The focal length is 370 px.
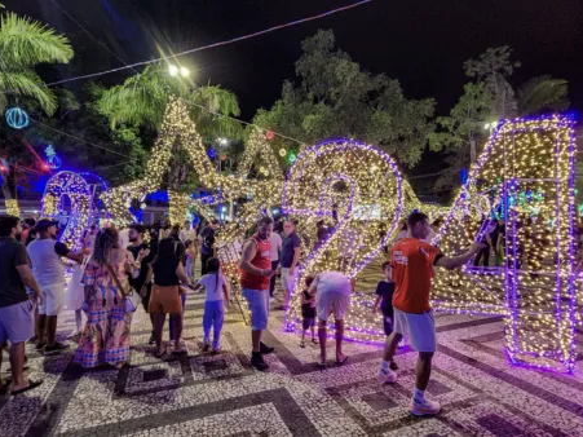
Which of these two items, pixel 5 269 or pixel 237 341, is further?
pixel 237 341

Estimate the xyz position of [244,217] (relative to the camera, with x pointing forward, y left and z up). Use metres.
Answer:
(11.74, 1.48, 0.02)

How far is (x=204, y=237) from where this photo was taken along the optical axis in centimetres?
872

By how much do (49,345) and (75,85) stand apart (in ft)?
56.5

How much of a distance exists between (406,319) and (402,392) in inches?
34.4

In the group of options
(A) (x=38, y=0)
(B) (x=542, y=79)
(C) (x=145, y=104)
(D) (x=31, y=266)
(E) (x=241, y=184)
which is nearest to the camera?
(D) (x=31, y=266)

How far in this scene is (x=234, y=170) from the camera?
82.8 ft

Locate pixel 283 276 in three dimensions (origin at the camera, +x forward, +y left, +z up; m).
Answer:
(6.94, 0.15, -1.07)

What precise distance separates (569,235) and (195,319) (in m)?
5.58

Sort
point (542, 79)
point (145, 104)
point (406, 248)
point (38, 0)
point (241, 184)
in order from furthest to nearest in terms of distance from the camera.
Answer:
point (542, 79) > point (38, 0) > point (145, 104) > point (241, 184) > point (406, 248)

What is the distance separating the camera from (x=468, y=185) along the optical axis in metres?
5.75

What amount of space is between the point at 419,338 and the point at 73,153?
750 inches

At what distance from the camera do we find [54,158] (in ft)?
55.5

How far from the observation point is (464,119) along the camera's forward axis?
23.1m

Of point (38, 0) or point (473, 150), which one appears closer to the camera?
point (38, 0)

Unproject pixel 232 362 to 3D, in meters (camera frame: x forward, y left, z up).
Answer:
(4.56, 0.73, -1.76)

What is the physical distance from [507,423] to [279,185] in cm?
863

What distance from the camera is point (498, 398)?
3.66 metres

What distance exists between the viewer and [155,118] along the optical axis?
14.6 metres

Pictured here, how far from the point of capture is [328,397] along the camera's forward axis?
12.0ft

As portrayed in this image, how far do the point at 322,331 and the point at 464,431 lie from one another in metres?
1.79

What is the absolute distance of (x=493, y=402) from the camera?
3586 millimetres

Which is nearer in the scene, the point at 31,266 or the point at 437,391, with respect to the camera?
the point at 437,391
